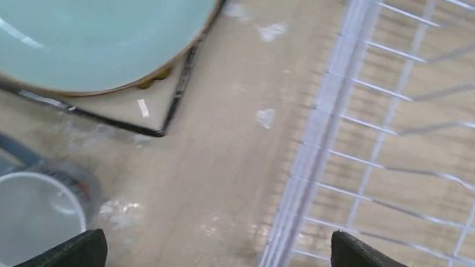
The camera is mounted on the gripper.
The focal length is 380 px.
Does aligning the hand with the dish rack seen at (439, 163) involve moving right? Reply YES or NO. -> YES
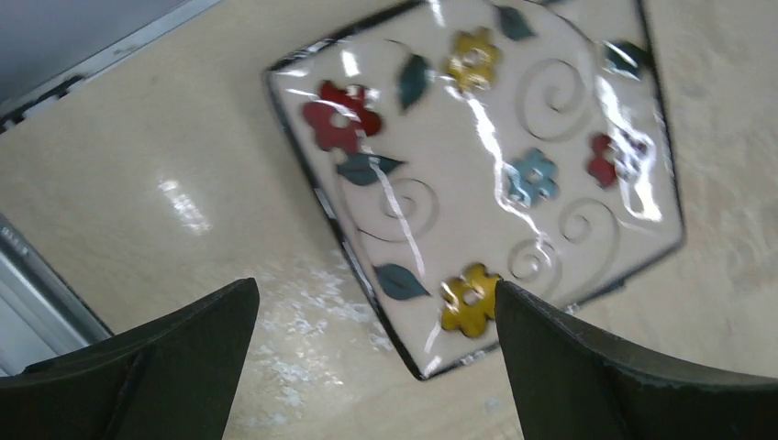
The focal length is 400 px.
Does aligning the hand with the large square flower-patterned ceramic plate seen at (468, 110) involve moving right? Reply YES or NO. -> YES
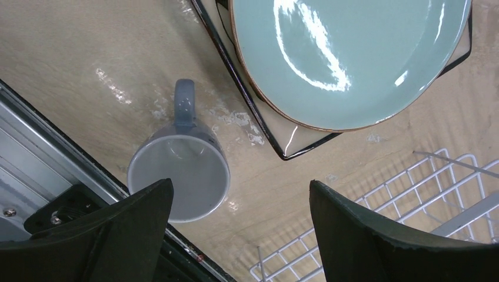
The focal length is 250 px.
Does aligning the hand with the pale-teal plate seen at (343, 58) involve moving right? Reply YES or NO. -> YES
